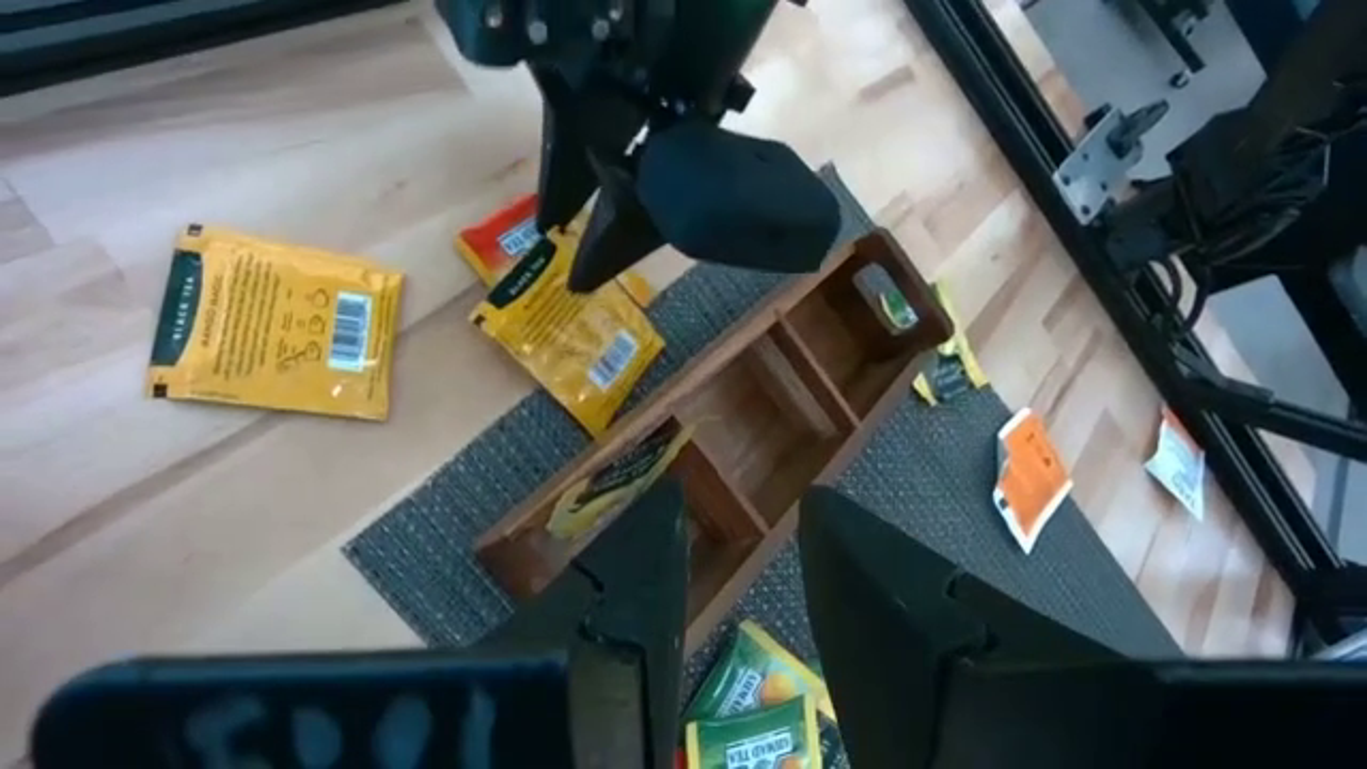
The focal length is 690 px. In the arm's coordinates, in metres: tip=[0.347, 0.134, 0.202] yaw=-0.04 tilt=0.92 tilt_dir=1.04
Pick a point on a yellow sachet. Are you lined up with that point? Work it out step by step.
Yellow sachet: at (278, 327)
Where the gripper would land, going straight down: (452, 622)
Gap right in the picture: about -0.079 m
Gap up in the picture: about 0.097 m
Picture right, in the arm's axes = (cos(yaw), sin(yaw)) = (cos(-0.04), sin(-0.04)) = (0.999, -0.040)
Picture up, in the arm's axes = (-sin(yaw), cos(yaw)) = (0.040, 0.999)
Move = gap right * picture right + gap up * picture up = -0.079 * (0.999, -0.040) + 0.097 * (0.040, 0.999) = (-0.075, 0.100) m
New position = tip + move = (0.347, 0.134) + (-0.075, 0.100) = (0.272, 0.234) m
Length of the move = sqrt((-0.075)^2 + 0.100^2) = 0.125 m
Lined up (within 0.02 m)? 0.125 >= 0.02, so no
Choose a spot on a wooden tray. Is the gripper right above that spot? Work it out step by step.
Wooden tray: at (791, 387)
Where the gripper would land, going straight down: (452, 622)
Gap right in the picture: about 0.148 m
Gap up in the picture: about 0.123 m
Picture right, in the arm's axes = (cos(yaw), sin(yaw)) = (cos(-0.04), sin(-0.04)) = (0.999, -0.040)
Picture up, in the arm's axes = (-sin(yaw), cos(yaw)) = (0.040, 0.999)
Move = gap right * picture right + gap up * picture up = 0.148 * (0.999, -0.040) + 0.123 * (0.040, 0.999) = (0.153, 0.117) m
New position = tip + move = (0.347, 0.134) + (0.153, 0.117) = (0.500, 0.251) m
Length of the move = sqrt(0.153^2 + 0.117^2) = 0.193 m
Lined up (within 0.02 m)? 0.193 >= 0.02, so no
